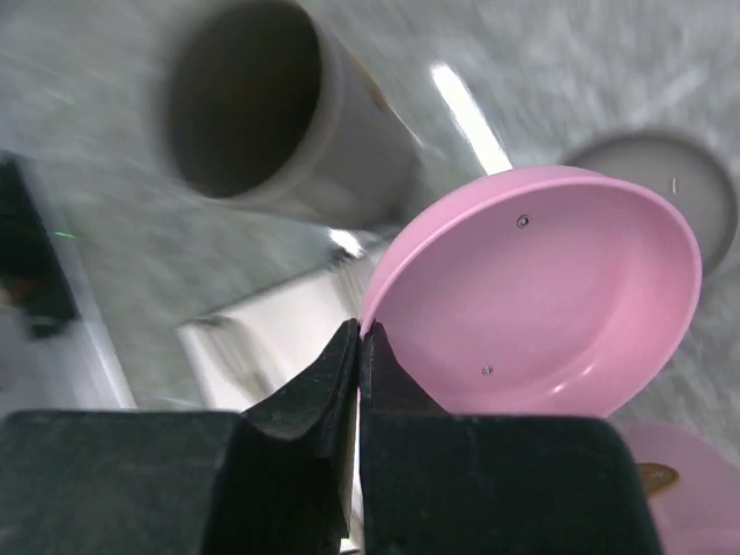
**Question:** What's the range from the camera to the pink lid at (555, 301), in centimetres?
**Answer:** That's 16.3 cm.

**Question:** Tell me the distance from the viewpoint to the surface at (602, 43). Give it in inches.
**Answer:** The surface at (602, 43) sits about 12.1 in away.

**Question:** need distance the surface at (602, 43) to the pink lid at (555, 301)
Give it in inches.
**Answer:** approx 9.4 in

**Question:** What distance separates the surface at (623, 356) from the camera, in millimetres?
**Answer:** The surface at (623, 356) sits about 167 mm away.

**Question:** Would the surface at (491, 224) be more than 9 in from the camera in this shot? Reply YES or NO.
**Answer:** NO

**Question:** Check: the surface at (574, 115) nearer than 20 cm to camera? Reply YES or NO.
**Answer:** NO

